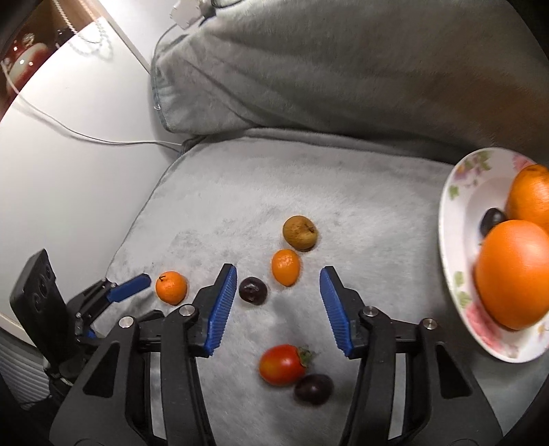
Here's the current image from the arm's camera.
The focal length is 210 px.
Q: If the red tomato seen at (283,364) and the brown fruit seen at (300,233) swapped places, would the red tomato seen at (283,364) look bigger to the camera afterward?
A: No
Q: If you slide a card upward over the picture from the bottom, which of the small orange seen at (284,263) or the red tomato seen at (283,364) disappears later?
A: The small orange
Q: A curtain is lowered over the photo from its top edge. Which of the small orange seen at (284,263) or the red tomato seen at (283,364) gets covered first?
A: The small orange
